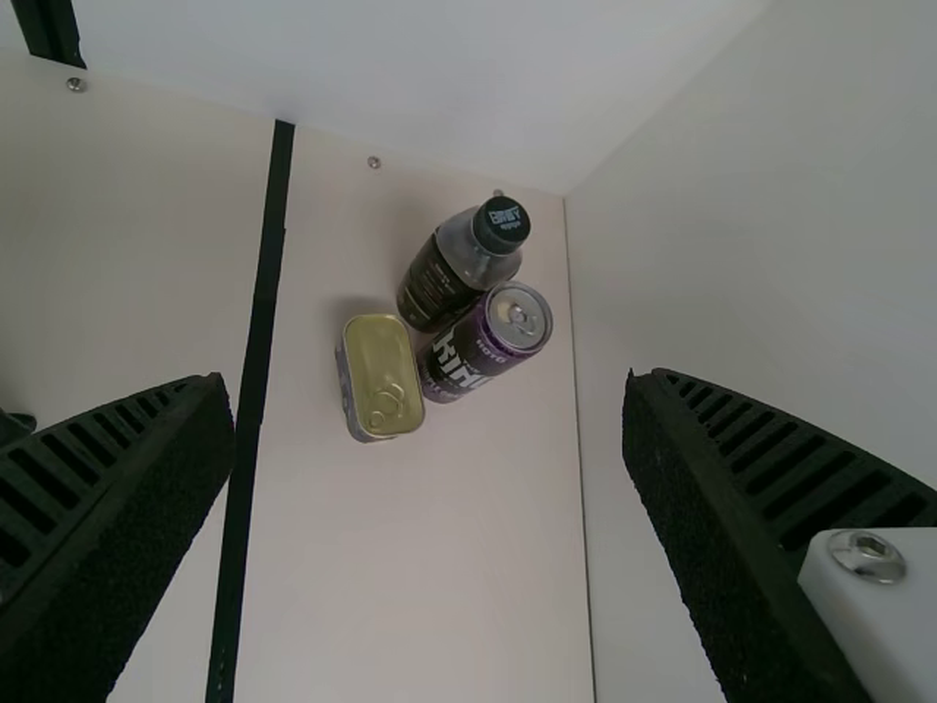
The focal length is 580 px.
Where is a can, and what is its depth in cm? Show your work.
Position in the image: (508, 325)
Endpoints: (464, 317), (501, 373)
Size in the image = sqrt((501 - 464)**2 + (373 - 317)**2) = 67 px
Real size ~ 5.0 cm
Distance = focal length * real size / size in the image = 580 * 5.0 / 67 = 43.3 cm
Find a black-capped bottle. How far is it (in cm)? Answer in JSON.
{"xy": [470, 255], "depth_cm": 42.9}
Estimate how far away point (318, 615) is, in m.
0.430
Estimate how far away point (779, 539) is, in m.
0.069
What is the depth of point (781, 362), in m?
0.382
